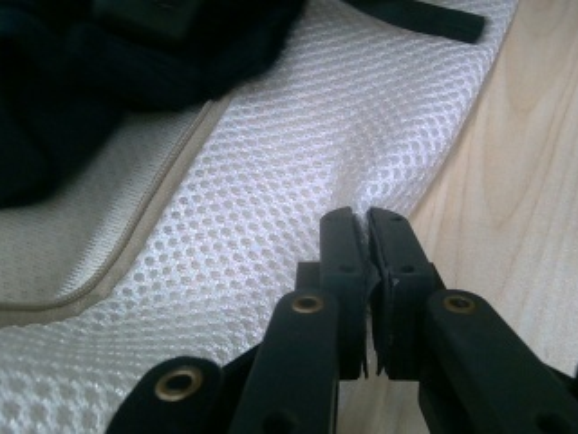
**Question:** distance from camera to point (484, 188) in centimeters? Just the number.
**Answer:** 12

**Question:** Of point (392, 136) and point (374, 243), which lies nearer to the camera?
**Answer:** point (374, 243)

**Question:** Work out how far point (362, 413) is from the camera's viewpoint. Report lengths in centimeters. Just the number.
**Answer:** 9

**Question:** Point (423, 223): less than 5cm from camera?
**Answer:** No

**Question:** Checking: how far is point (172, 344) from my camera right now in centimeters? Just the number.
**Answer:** 9

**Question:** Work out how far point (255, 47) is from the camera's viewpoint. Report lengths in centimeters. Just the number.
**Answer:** 13

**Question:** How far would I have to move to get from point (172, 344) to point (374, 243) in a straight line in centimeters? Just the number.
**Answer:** 5

